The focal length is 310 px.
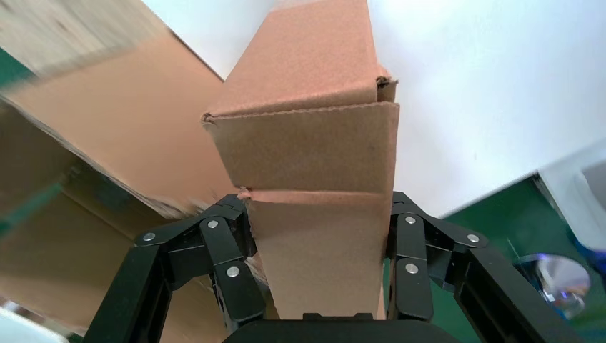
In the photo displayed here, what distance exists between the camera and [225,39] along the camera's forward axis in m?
0.347

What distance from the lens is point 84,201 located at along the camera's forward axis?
0.486 meters

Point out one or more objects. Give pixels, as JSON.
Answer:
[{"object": "small box", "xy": [315, 143]}]

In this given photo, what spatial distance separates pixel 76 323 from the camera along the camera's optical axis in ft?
1.326

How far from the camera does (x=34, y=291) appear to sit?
401mm

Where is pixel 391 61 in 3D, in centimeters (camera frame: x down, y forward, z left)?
(-12.9, 35.1, -9.9)

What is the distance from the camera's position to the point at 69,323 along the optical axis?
401 millimetres

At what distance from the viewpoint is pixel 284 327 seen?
7.2 centimetres

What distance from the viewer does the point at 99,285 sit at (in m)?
0.441

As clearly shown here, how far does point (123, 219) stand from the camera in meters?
0.513
